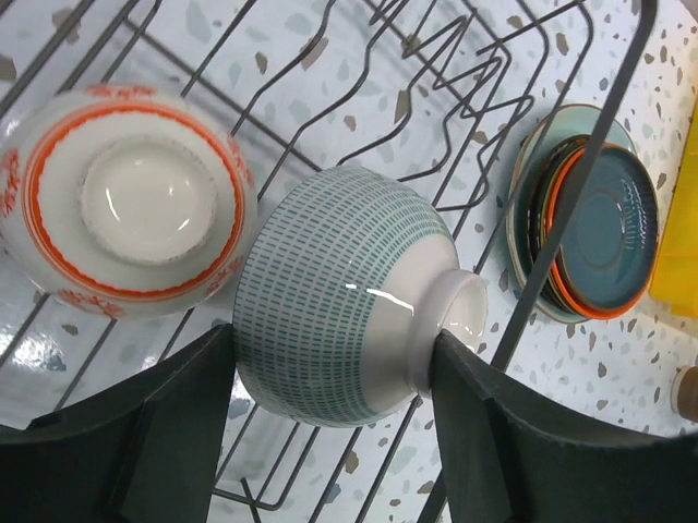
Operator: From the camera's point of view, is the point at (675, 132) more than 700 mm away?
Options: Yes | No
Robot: No
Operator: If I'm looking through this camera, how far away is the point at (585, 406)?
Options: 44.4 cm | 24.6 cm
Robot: 44.4 cm
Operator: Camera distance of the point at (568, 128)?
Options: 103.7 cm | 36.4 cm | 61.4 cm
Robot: 36.4 cm
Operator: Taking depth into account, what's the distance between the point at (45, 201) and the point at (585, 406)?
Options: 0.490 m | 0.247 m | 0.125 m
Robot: 0.490 m
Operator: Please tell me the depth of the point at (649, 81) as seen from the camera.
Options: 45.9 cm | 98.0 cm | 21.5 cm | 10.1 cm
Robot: 45.9 cm
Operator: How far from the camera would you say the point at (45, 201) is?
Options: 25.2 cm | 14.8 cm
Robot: 14.8 cm
